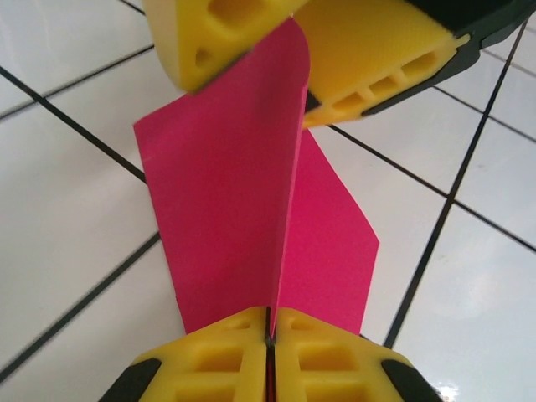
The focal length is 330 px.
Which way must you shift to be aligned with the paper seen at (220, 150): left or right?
left
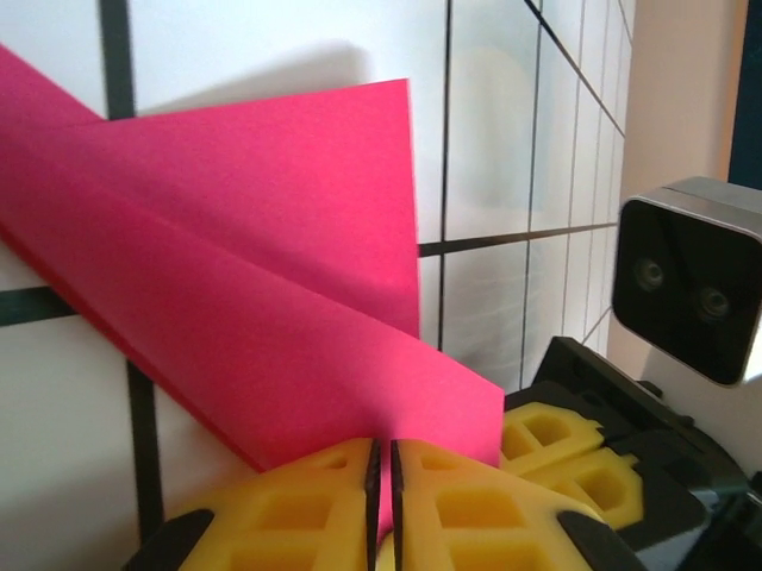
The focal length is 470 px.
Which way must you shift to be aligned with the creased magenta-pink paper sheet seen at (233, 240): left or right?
left
